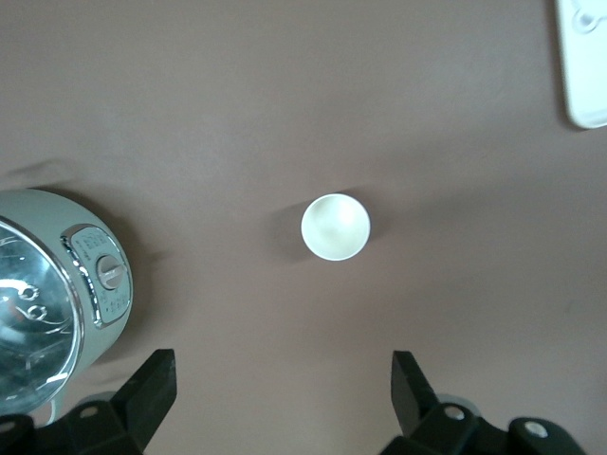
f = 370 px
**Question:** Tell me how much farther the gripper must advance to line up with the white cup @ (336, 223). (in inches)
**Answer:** 13.1 in

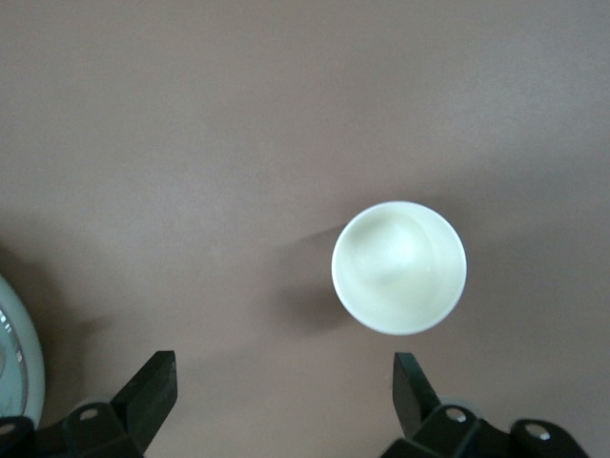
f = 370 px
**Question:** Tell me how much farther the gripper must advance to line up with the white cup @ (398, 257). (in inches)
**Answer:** 4.9 in

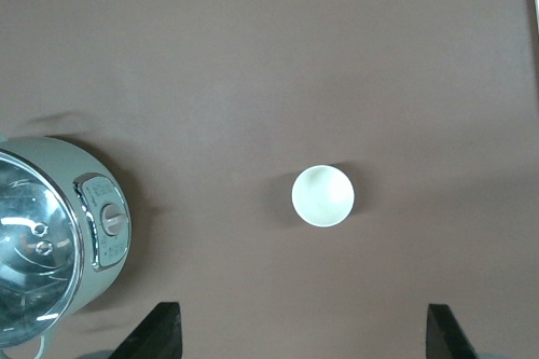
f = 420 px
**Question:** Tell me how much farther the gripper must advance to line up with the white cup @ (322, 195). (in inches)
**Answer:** 16.9 in

